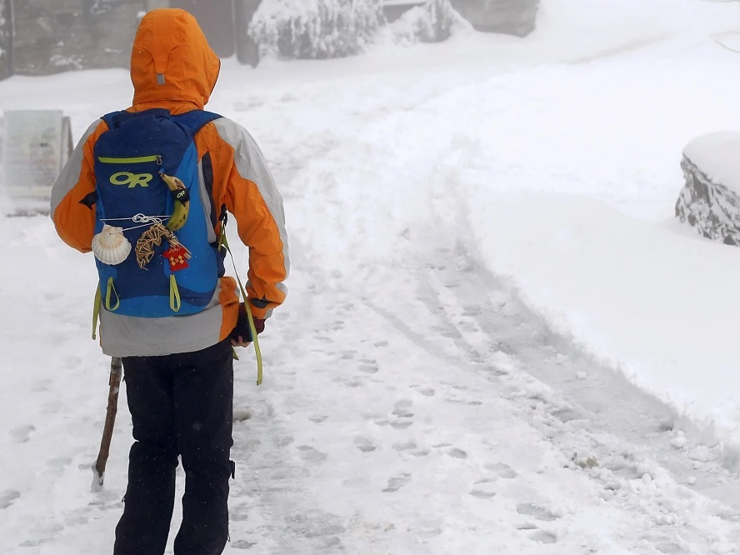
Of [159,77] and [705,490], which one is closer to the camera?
[159,77]

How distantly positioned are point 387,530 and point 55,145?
20.4 ft

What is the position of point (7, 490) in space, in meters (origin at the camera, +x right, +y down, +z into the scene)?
(-1.30, 0.76, 4.84)

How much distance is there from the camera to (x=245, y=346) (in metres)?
3.64

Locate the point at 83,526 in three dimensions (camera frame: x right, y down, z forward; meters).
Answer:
(-0.95, 0.83, 4.49)

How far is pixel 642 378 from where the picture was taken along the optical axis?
18.3 feet

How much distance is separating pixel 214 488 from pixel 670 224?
5.74 m

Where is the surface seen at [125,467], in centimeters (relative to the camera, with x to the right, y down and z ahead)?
(-91, 71, 502)

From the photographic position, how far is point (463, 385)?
19.2ft

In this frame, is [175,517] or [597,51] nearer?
[175,517]

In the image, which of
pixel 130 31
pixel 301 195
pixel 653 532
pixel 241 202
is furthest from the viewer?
pixel 130 31

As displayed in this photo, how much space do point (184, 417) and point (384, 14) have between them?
59.5 ft

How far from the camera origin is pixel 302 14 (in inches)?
788

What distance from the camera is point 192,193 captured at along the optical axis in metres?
3.55

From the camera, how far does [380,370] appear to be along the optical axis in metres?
6.15

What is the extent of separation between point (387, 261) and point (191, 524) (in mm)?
4765

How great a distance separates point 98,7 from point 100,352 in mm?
14286

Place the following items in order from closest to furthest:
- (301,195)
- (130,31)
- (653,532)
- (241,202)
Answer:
(241,202), (653,532), (301,195), (130,31)

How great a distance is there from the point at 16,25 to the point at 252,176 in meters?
17.1

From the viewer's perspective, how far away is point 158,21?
3.62 m

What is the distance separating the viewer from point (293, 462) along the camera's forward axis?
5.02 metres

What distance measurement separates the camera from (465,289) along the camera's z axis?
7.60 m
